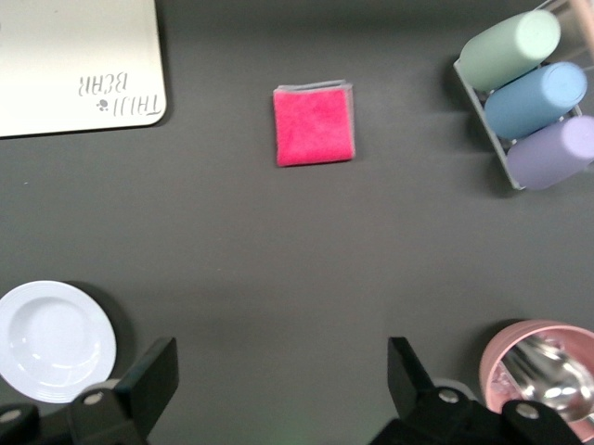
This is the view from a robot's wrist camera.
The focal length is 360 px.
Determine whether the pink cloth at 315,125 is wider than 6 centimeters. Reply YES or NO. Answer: YES
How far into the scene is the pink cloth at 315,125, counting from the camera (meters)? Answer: approximately 0.548 meters
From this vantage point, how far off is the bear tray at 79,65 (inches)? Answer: approximately 22.4 inches
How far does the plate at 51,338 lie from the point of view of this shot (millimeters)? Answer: approximately 633 millimeters
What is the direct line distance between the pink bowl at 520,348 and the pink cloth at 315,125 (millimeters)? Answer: approximately 483 millimeters
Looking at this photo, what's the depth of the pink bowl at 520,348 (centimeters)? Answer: approximately 57.3 centimeters
